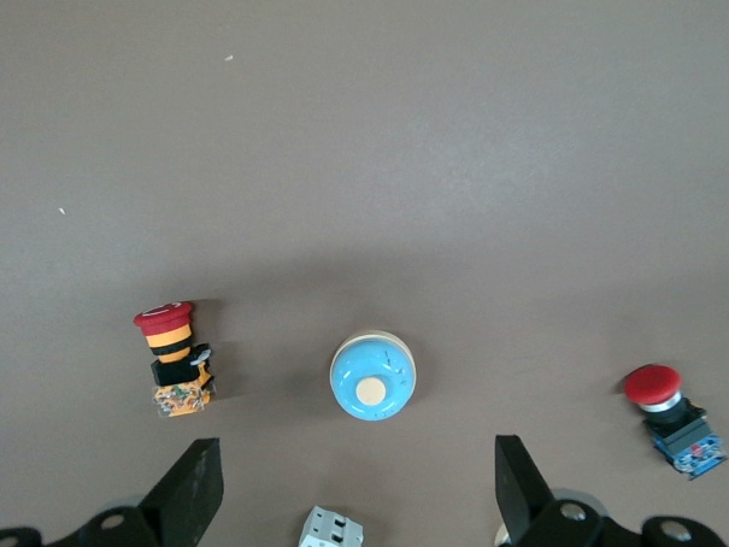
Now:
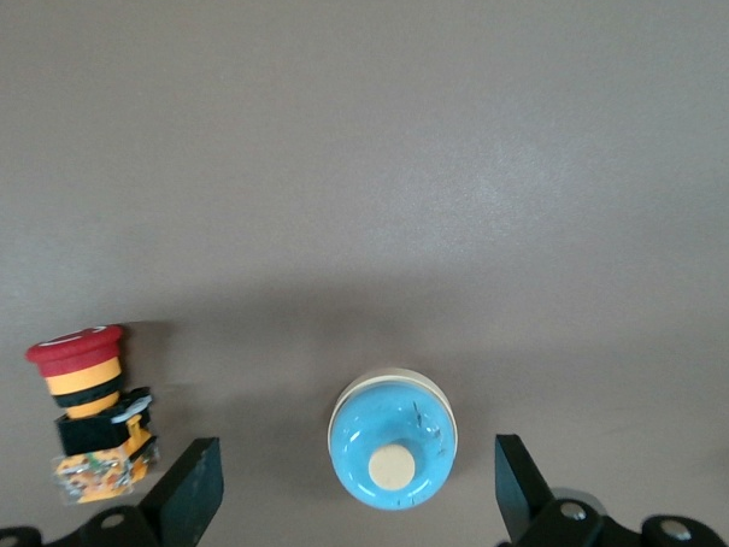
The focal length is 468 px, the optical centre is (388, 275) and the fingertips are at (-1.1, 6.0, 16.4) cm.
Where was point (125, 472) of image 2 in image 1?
[199, 397]
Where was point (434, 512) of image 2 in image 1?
[399, 422]
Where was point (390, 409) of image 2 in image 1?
[370, 356]
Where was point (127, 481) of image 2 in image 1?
[200, 402]
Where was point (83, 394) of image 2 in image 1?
[170, 347]
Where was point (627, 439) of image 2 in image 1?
[529, 378]
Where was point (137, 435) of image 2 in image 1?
[203, 374]
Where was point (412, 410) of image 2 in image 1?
[384, 356]
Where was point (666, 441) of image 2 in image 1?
[556, 379]
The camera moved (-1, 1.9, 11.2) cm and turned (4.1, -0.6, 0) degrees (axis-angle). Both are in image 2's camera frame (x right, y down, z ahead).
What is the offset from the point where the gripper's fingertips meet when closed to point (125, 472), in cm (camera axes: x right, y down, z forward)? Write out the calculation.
In image 1: (199, 397)
Lens distortion: small
Corrected for the turn = (199, 397) rotated by (-4.1, 0.6, 0) degrees = (201, 433)
Disparity in x = 201 - 125 = 76 px
Pixels from centre = 201 - 388 = -187 px
Depth = (focal length * move right - pixels from centre * move ahead) / disparity = (468 * (-1) - (-187) * 11.2) / 76 = (-468 - (-2094.4)) / 76 = 1626.4 / 76 = 21.4 cm
Right of the camera: about -12.2 cm
Down from the camera: about 9.1 cm
From the fingertips = (right, down, depth) - fingertips = (-12.2, 9.1, 21.4) - (-1.1, 6.0, 16.4) = (-11.1, 3.1, 5.0) cm
Between the fingers? no
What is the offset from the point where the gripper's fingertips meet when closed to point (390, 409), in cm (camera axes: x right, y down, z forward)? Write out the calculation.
In image 1: (370, 356)
Lens distortion: small, but the point shifts too little to triangulate reliably
Depth by eye: about 20.8 cm
Right of the camera = (x - centre x) * depth / focal length = (390 - 388) * 20.8 / 468 = 0.1 cm
Down from the camera = (y - centre y) * depth / focal length = (409 - 275) * 20.8 / 468 = 6.0 cm
From the fingertips = (right, down, depth) - fingertips = (0.1, 6.0, 20.8) - (-1.1, 6.0, 16.4) = (1.2, 0.0, 4.4) cm
Between the fingers? no
